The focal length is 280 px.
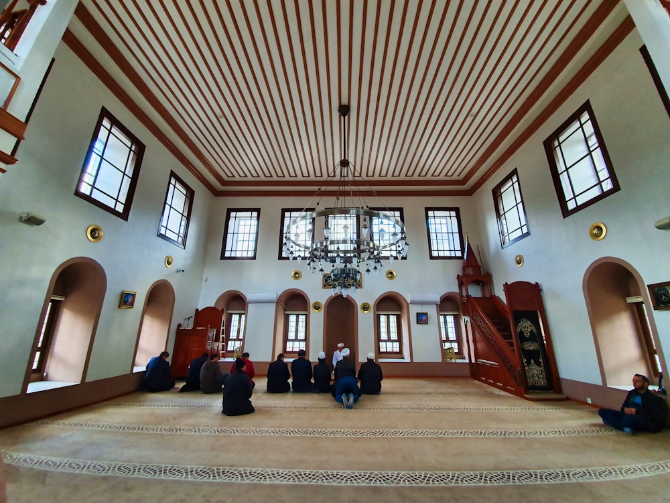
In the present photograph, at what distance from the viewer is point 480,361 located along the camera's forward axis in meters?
6.77

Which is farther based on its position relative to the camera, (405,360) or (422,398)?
(405,360)

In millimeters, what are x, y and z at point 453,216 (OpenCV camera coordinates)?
(3609, -1047, 8602)

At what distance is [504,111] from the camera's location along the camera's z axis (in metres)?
5.75

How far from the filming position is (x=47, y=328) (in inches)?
182

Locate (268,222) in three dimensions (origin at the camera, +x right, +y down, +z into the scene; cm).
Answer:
(-201, -88, 855)

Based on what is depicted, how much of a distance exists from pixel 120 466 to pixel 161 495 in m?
0.76

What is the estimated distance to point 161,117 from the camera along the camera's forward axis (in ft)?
19.0

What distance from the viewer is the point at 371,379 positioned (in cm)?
540

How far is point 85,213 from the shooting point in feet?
14.5

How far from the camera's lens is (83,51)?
4.28 meters

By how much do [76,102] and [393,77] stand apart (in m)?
5.01

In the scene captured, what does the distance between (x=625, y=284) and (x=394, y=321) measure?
16.1 feet

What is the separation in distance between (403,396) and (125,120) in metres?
7.28

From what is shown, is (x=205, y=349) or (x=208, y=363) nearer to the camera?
(x=208, y=363)

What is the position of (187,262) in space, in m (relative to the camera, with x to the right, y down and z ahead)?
(-3.79, 0.29, 7.31)

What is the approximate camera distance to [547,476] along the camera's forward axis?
95.1 inches

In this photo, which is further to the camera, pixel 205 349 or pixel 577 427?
pixel 205 349

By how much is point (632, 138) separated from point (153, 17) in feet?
22.7

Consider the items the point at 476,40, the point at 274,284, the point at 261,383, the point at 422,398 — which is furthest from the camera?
the point at 274,284

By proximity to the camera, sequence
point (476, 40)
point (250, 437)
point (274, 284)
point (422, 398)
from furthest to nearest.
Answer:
point (274, 284) → point (422, 398) → point (476, 40) → point (250, 437)

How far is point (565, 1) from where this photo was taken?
12.3ft

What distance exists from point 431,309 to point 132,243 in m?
7.08
